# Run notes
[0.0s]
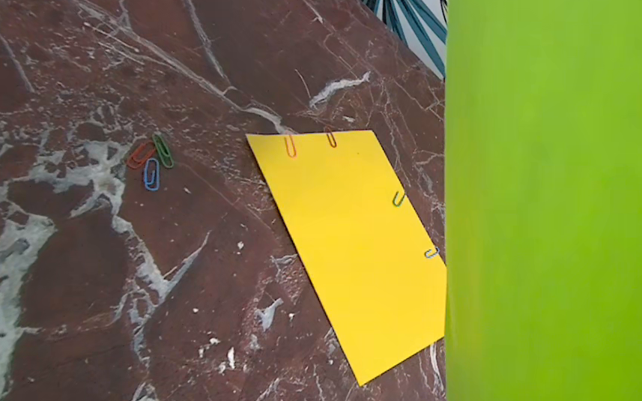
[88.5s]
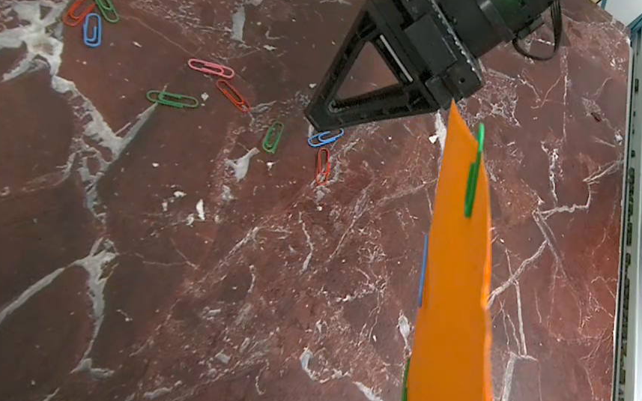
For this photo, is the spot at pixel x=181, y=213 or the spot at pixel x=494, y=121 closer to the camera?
the spot at pixel x=181, y=213
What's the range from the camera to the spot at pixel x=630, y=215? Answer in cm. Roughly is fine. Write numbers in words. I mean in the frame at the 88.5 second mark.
forty-three centimetres
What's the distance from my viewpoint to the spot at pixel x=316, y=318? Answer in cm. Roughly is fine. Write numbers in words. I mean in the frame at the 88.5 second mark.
thirty-two centimetres
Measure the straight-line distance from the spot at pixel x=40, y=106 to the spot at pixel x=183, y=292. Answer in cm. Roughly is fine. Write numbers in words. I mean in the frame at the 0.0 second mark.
fourteen centimetres
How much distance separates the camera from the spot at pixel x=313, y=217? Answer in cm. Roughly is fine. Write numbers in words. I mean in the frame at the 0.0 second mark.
forty-four centimetres
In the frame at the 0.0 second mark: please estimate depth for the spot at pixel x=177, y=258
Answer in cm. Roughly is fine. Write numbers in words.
thirty-seven centimetres
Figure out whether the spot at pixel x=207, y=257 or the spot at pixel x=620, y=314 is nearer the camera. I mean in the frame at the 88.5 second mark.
the spot at pixel x=207, y=257
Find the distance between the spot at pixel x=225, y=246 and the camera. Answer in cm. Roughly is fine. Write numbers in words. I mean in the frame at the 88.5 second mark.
thirty-two centimetres
